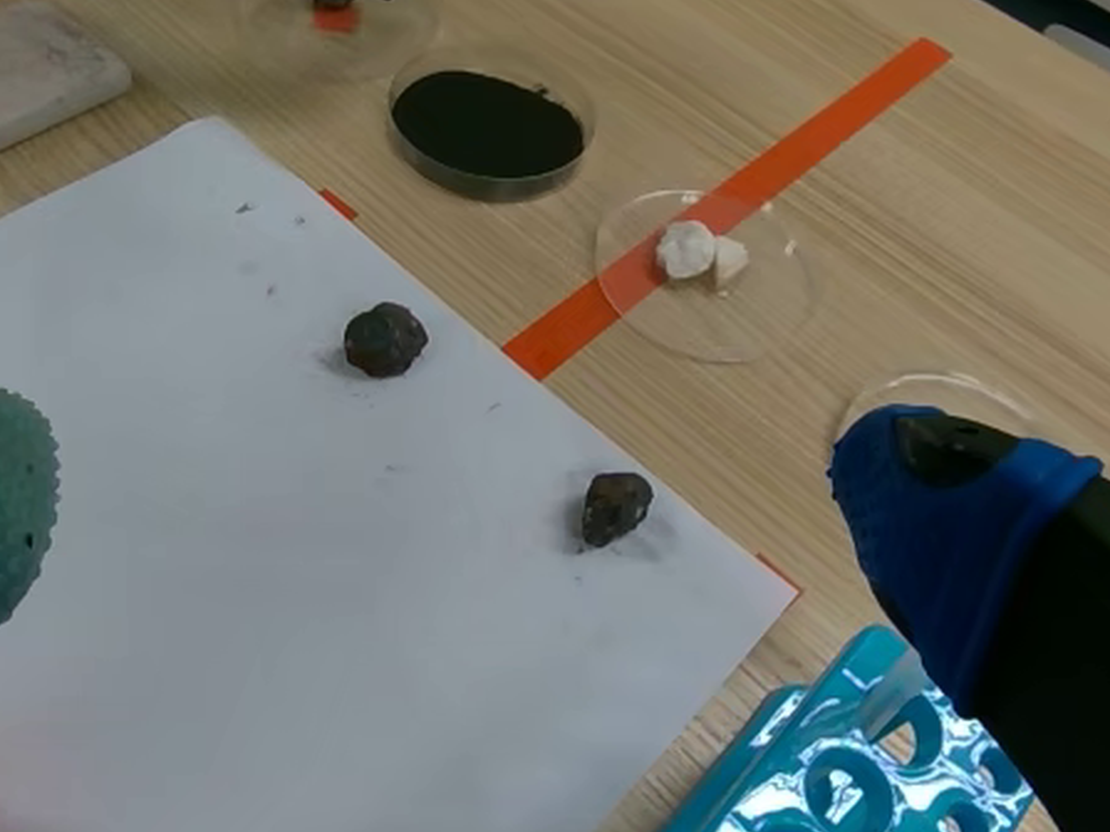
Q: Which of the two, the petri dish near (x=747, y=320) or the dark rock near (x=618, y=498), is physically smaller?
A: The dark rock
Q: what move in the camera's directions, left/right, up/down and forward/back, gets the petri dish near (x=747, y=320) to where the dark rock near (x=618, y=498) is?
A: 2.2 in left, 2.5 in down, 2.9 in back
